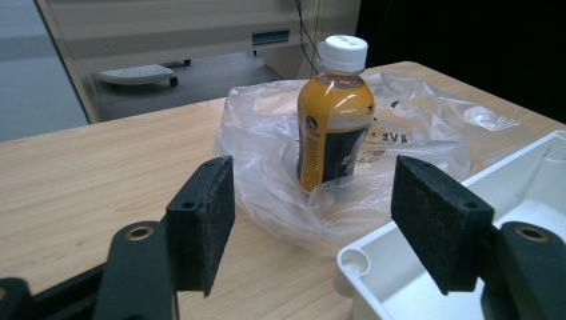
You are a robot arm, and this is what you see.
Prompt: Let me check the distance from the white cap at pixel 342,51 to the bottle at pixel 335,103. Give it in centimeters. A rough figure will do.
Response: 3 centimeters

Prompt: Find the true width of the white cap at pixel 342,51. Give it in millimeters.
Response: 30 millimeters

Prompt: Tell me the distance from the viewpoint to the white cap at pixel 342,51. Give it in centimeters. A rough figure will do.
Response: 19 centimeters

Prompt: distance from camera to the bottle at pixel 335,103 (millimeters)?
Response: 202 millimeters

